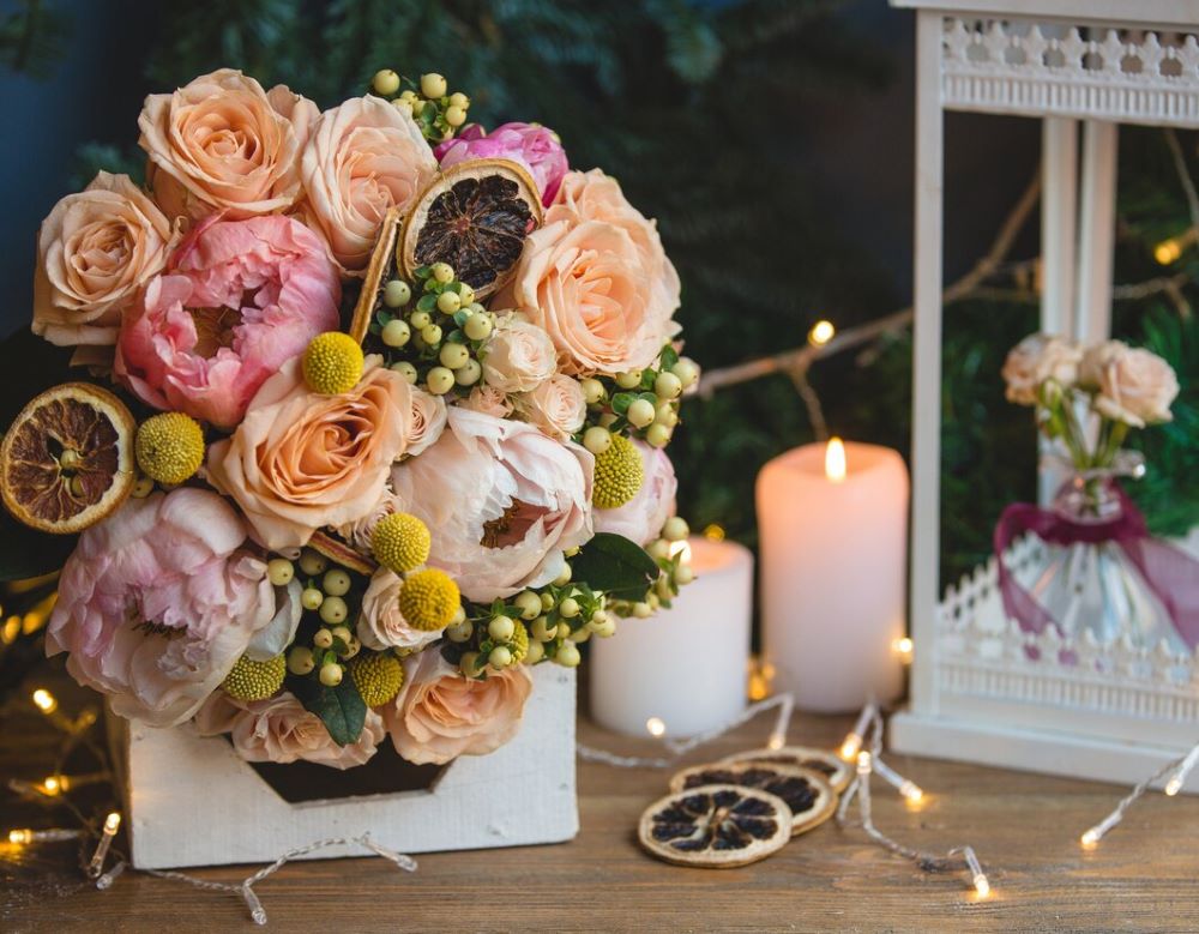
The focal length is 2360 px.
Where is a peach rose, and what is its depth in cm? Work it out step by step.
Position in the image: (313, 452)
Edges: (236, 500), (409, 390)
Size in the image = sqrt((409 - 236)**2 + (500 - 390)**2) = 205 px
Real size ~ 8.0 cm
Depth = focal length * real size / size in the image = 2360 * 8.0 / 205 = 92.1 cm
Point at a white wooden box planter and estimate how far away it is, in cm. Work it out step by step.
Position in the image: (264, 823)
Edges: (127, 808), (573, 779)
Size in the image = sqrt((573 - 127)**2 + (808 - 779)**2) = 447 px
Real size ~ 19.9 cm
Depth = focal length * real size / size in the image = 2360 * 19.9 / 447 = 105.1 cm
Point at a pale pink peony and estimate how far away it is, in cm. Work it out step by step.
Position in the image: (161, 603)
Edges: (108, 694), (221, 500)
Size in the image = sqrt((221 - 108)**2 + (694 - 500)**2) = 225 px
Real size ~ 8.9 cm
Depth = focal length * real size / size in the image = 2360 * 8.9 / 225 = 93.4 cm
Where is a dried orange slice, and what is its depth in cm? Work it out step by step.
Position in the image: (716, 826)
Edges: (638, 831), (790, 823)
Size in the image = sqrt((790 - 638)**2 + (831 - 823)**2) = 152 px
Real size ~ 6.9 cm
Depth = focal length * real size / size in the image = 2360 * 6.9 / 152 = 107.1 cm
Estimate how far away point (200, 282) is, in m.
0.94
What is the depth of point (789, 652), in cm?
123.4
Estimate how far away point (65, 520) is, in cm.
93.1
